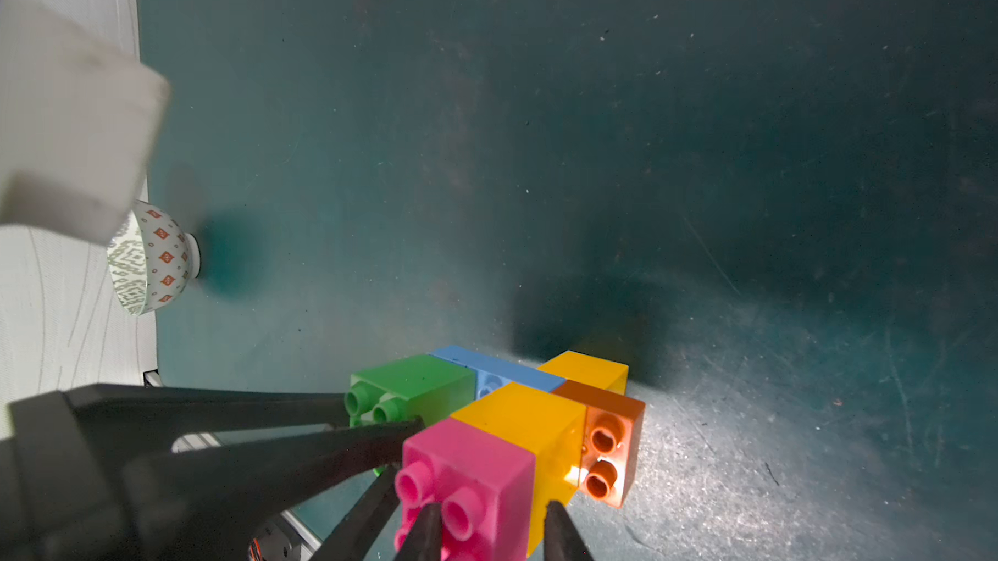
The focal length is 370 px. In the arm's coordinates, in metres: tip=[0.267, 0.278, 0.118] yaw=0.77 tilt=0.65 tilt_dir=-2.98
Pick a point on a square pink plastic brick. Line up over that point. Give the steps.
Square pink plastic brick: at (478, 449)
Going straight down, the gripper lands at: (485, 527)
Gap right in the picture ≈ -0.005 m
Gap up in the picture ≈ 0.018 m
Picture right, in the arm's axes = (cos(yaw), sin(yaw)) = (cos(0.77), sin(0.77)) = (0.718, 0.696)
Picture up, in the arm's axes = (-sin(yaw), cos(yaw)) = (-0.696, 0.718)
Move = gap right * picture right + gap up * picture up = -0.005 * (0.718, 0.696) + 0.018 * (-0.696, 0.718) = (-0.016, 0.009) m
New position = tip + move = (0.267, 0.278) + (-0.016, 0.009) = (0.251, 0.287) m
Length of the move = sqrt((-0.016)^2 + 0.009^2) = 0.018 m
Lined up to begin with (within 0.02 m)? 0.018 < 0.02, so yes
